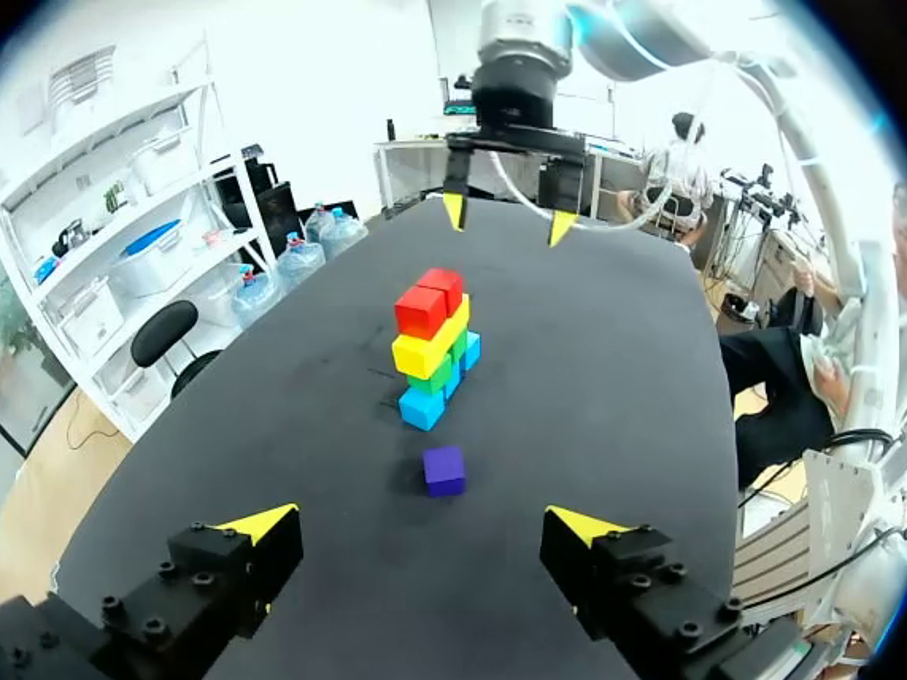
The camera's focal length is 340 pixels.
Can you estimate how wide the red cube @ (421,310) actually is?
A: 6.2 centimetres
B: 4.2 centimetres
B
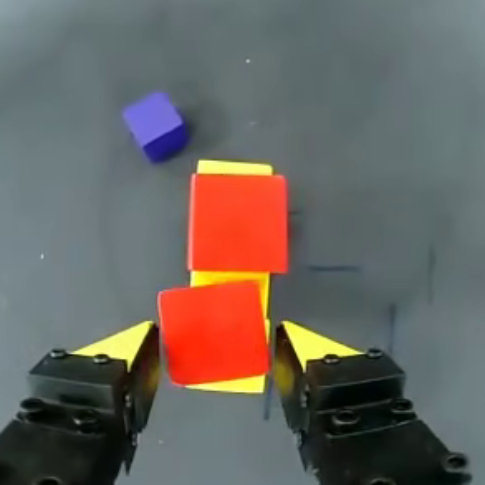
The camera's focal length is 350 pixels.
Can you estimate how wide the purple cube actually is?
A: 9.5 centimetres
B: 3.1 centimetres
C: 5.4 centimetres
B
